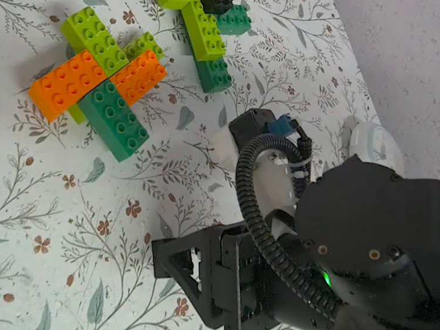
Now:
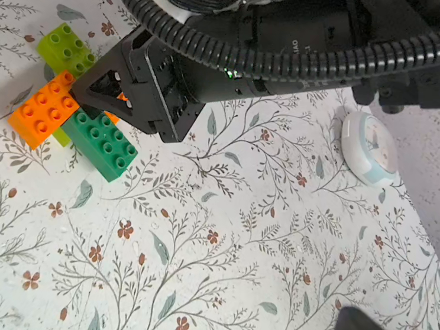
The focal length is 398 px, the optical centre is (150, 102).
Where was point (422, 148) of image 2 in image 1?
[430, 165]
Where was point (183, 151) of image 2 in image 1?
[193, 141]
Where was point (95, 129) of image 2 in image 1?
[110, 109]
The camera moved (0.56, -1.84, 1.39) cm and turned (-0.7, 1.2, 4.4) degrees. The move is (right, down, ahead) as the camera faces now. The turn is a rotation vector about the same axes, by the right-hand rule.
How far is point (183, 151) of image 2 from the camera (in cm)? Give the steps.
Match in image 1: (193, 141)
Lens distortion: small
Without the rotation = (193, 141) rotated by (0.7, -1.2, -4.4) degrees = (187, 133)
Disparity in y = 133 − 151 = -18 px
Pixels from centre = 133 − 102 = 31 px
Depth = (focal length × move down − pixels from centre × move ahead) ÷ disparity = (398 × (-1.84) − 31 × 1.39) ÷ (-18) = (-732.32 − 43.09) ÷ (-18) = -775.41 ÷ (-18) = 43.1 cm
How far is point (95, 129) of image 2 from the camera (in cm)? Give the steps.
Match in image 1: (110, 109)
Lens distortion: small
Without the rotation = (110, 109) rotated by (0.7, -1.2, -4.4) degrees = (102, 108)
Disparity in y = 108 − 129 = -21 px
Pixels from centre = 108 − 102 = 6 px
Depth = (focal length × move down − pixels from centre × move ahead) ÷ disparity = (398 × (-1.84) − 6 × 1.39) ÷ (-21) = (-732.32 − 8.34) ÷ (-21) = -740.66 ÷ (-21) = 35.3 cm
